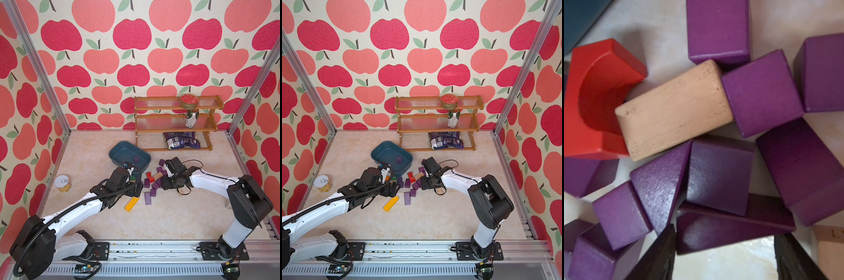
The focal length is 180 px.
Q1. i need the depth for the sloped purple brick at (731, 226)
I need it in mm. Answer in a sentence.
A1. The estimated depth of the sloped purple brick at (731, 226) from the camera is 85 millimetres.

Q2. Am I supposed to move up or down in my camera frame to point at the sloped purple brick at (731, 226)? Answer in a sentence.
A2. As shown by the wrist cam, the gripper reaches the sloped purple brick at (731, 226) in aim by moving up.

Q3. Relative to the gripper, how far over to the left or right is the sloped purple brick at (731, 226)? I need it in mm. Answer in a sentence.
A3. The off-center distance of the sloped purple brick at (731, 226) from the gripper centerline is 4 millimetres right.

